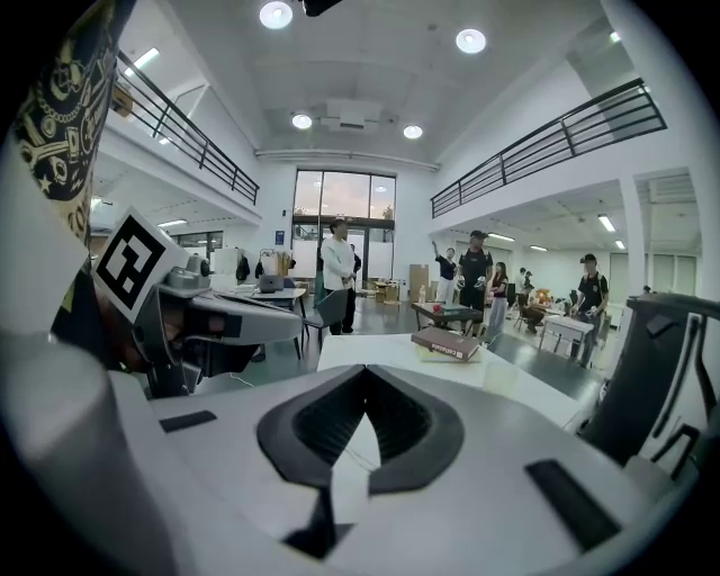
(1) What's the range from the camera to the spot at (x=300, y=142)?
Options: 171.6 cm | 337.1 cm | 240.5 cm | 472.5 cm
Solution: 472.5 cm
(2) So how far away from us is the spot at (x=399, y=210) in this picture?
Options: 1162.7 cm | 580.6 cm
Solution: 580.6 cm
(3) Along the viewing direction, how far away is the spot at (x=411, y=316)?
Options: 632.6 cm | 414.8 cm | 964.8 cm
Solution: 414.8 cm
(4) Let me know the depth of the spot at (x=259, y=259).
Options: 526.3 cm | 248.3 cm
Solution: 526.3 cm
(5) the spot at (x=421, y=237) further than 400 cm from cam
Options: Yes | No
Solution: Yes
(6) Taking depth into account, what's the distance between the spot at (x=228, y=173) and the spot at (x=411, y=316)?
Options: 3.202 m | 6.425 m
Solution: 6.425 m
